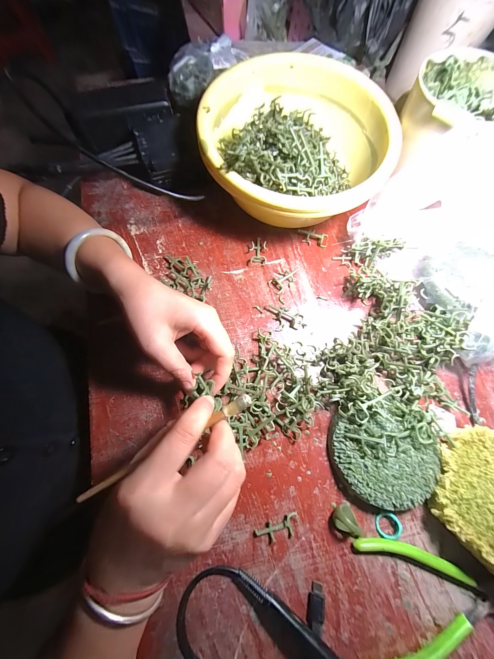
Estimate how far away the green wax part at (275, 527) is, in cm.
22.9
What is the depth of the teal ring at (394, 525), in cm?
23.1
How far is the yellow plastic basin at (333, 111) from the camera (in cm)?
30.6
